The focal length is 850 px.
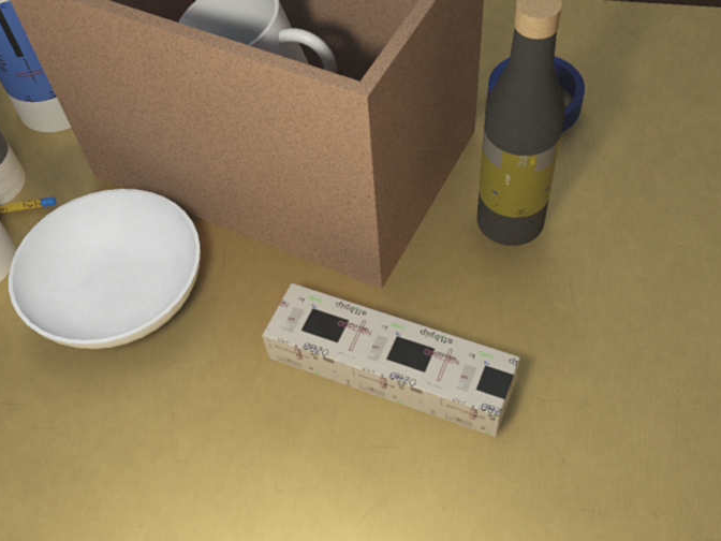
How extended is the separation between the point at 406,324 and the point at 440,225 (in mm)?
133

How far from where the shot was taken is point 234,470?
0.635 metres

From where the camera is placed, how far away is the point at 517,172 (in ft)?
2.154

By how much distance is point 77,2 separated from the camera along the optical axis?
60.8 centimetres

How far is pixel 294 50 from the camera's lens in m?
0.685

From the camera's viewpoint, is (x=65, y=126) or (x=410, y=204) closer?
(x=410, y=204)

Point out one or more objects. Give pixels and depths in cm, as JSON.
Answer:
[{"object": "bowl", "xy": [105, 268], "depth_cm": 74.3}, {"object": "bottle", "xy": [523, 130], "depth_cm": 62.0}, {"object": "box", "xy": [393, 359], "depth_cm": 63.7}]

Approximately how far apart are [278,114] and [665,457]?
0.374 m

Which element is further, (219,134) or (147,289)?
(147,289)

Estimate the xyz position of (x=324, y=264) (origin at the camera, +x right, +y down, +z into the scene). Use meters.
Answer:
(-0.031, -0.005, 0.731)

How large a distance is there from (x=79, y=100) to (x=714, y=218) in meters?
0.550

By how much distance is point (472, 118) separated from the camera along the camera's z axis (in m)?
0.790

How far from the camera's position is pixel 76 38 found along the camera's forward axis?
643mm

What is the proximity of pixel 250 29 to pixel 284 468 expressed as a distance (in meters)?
0.365

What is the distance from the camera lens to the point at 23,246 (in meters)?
0.711

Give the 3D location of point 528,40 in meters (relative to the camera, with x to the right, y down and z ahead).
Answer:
(0.113, -0.155, 0.572)

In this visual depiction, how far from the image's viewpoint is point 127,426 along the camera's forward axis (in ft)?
2.169

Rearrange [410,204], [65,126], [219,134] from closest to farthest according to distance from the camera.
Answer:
[219,134], [410,204], [65,126]
